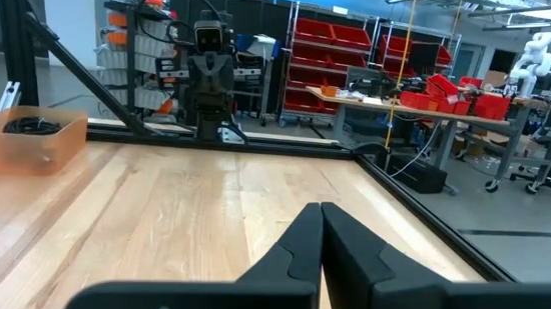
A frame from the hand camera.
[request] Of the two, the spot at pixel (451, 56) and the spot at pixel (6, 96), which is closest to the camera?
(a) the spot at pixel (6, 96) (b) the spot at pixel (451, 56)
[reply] a
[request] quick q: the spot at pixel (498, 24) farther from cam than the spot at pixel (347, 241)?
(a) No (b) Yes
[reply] b
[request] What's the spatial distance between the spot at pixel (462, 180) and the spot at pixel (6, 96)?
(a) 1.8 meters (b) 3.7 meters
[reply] b
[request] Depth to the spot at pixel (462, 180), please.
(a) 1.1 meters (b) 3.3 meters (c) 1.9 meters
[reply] b
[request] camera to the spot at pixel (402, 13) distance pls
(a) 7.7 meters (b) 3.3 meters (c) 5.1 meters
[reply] c
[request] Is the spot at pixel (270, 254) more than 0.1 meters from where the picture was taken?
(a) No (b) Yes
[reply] a
